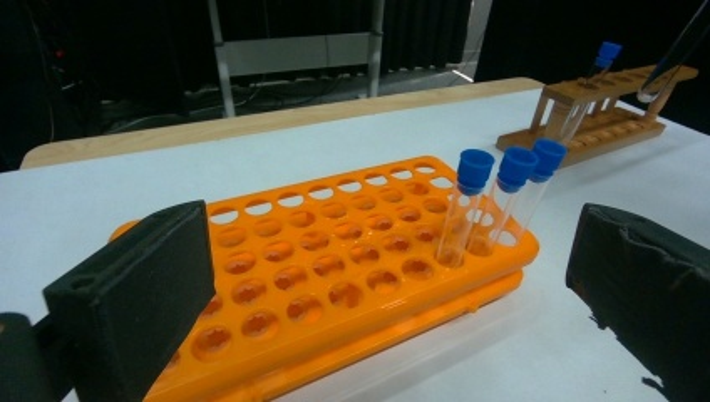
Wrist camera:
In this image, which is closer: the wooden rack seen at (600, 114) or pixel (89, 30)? the wooden rack seen at (600, 114)
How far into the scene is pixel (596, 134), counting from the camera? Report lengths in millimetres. ~437 millimetres
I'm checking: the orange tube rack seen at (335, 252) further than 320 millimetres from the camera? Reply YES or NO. NO
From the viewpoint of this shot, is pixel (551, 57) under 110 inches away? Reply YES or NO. YES
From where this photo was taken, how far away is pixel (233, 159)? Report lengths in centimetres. ~38.0 centimetres
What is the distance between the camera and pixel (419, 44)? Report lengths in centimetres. ~244.6 centimetres
